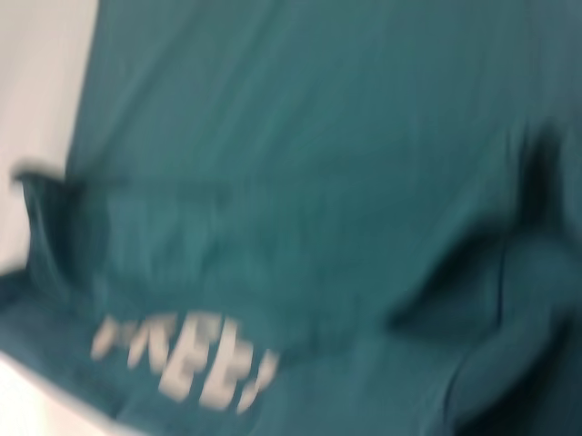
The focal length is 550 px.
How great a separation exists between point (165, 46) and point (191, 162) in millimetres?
113

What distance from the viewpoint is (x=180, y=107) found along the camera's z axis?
0.458 meters

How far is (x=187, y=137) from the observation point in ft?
1.462

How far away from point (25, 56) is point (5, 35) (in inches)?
3.76

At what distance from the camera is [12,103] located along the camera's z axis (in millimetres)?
691

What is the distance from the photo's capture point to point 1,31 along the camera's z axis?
2.510 ft

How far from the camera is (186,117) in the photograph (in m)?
0.451

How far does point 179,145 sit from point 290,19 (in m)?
0.137

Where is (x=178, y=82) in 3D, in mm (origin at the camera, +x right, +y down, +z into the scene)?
(-99, -115, 463)

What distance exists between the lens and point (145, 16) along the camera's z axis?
0.505 meters

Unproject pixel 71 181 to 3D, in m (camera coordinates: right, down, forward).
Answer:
(-0.222, -0.038, 0.545)

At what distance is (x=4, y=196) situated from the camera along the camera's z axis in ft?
2.157

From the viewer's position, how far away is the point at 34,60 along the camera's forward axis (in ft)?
2.195

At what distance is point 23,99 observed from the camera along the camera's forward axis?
671 millimetres

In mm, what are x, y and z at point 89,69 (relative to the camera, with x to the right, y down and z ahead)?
(-210, -153, 564)

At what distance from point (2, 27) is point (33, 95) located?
0.192 meters
